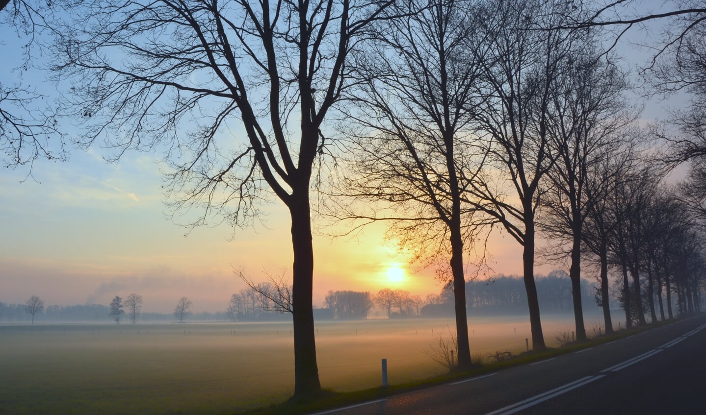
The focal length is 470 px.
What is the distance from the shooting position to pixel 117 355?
67.0 meters

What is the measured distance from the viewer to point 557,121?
26719 mm

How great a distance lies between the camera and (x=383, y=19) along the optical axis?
12523 mm

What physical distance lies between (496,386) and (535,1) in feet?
38.4

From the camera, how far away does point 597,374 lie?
12.1 m

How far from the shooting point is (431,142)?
18312 millimetres

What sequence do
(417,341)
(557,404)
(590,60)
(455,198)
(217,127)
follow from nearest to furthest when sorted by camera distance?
1. (557,404)
2. (590,60)
3. (217,127)
4. (455,198)
5. (417,341)

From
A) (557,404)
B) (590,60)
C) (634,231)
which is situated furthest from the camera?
(634,231)

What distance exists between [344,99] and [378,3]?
8.89ft

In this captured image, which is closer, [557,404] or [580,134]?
[557,404]

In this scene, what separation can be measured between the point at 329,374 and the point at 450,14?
1165 inches

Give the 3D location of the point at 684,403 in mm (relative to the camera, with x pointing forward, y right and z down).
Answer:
(8430, 5898, 3495)

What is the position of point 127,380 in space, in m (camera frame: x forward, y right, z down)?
(40.06, -19.10, 14.66)

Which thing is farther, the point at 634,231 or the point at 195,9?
the point at 634,231

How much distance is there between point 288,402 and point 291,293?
272 cm

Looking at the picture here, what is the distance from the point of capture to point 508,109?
2127 centimetres

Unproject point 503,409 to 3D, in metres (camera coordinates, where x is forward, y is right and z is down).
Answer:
(8.01, 2.55, 3.42)

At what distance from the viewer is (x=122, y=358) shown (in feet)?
205

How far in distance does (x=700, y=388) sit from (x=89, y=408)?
1115 inches

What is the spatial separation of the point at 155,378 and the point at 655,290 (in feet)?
192

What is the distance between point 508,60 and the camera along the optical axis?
20.7 meters

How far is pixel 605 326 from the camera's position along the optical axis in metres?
34.4

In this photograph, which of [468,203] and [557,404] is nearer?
[557,404]
